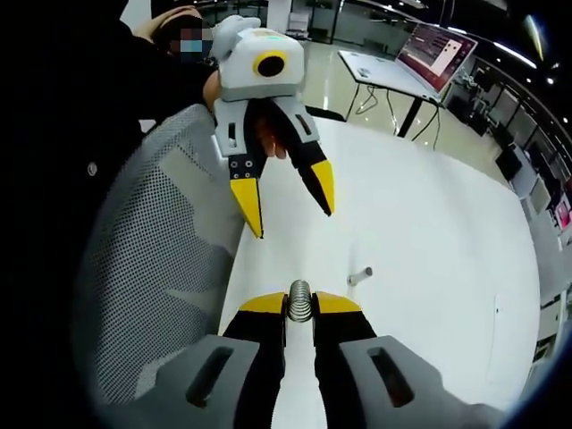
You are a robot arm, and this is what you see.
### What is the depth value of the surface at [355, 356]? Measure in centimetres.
Around 4.6 centimetres.

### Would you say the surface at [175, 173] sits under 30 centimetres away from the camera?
yep

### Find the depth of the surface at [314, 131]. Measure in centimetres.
17.0 centimetres from the camera.

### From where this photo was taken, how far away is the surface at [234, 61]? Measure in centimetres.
Depth: 10.8 centimetres.

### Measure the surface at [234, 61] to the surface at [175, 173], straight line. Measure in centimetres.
Looks like 14.7 centimetres.

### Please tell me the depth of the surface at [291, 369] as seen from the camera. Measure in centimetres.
The camera is 17.9 centimetres from the surface at [291, 369].

